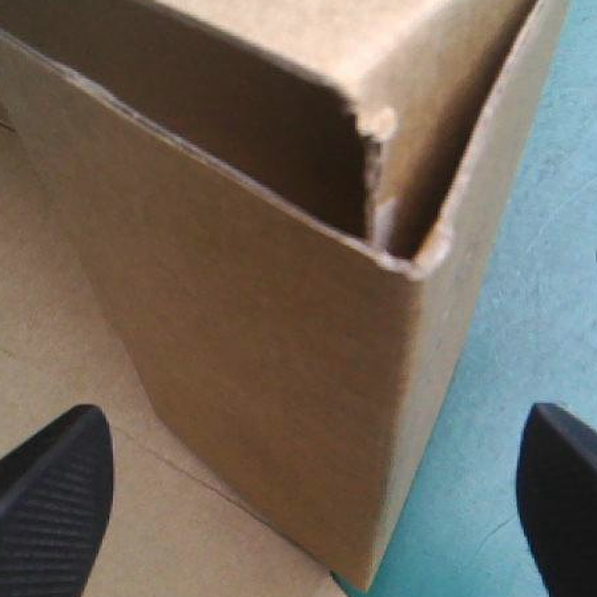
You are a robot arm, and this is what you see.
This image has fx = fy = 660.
The lateral and vertical move bringing the gripper in line with the box at pixel 275,172 is 5 mm to the left and 54 mm up.
